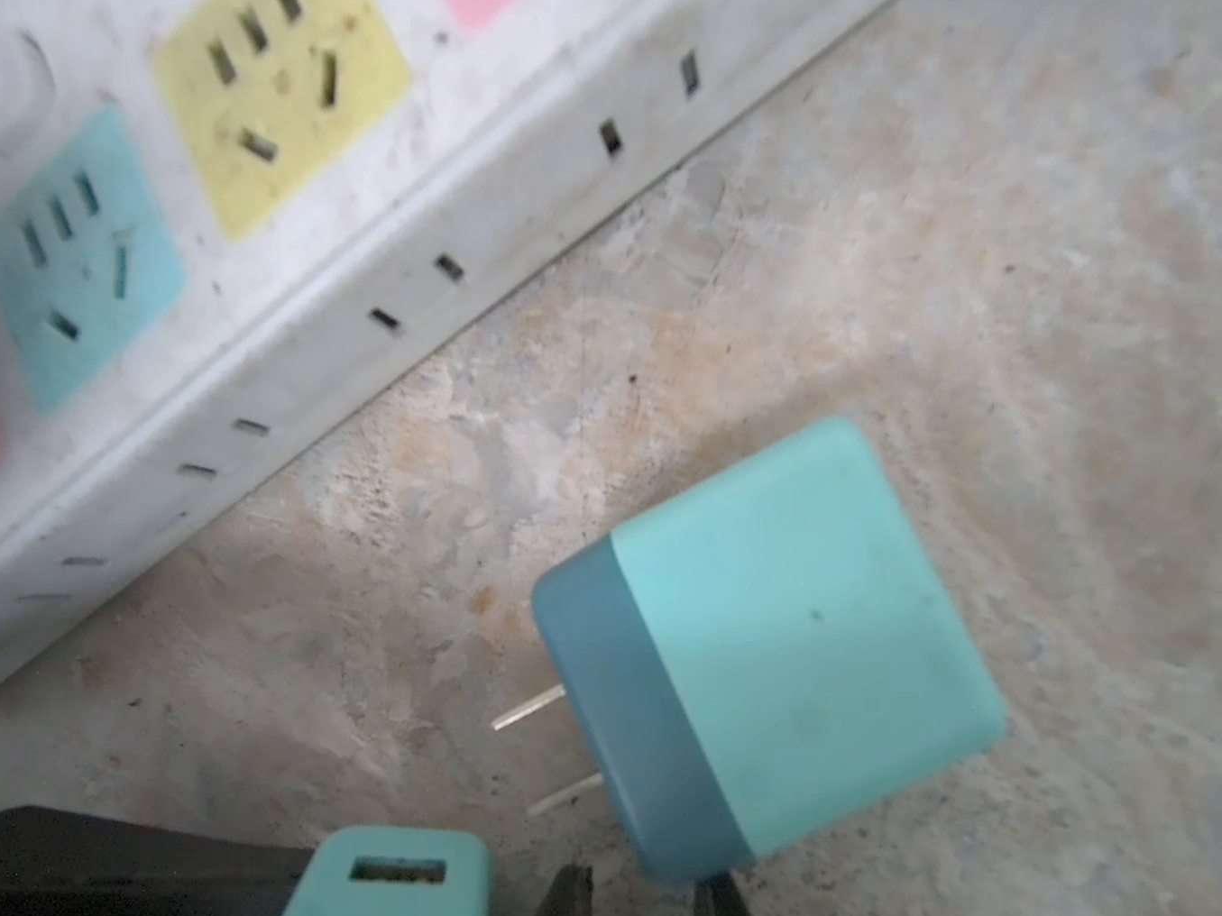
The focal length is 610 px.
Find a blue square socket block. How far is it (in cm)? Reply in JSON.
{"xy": [770, 665], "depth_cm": 7.4}
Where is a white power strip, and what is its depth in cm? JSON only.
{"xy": [493, 166], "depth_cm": 8.3}
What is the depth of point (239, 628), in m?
0.126
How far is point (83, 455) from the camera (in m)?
0.098
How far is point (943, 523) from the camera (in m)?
0.094
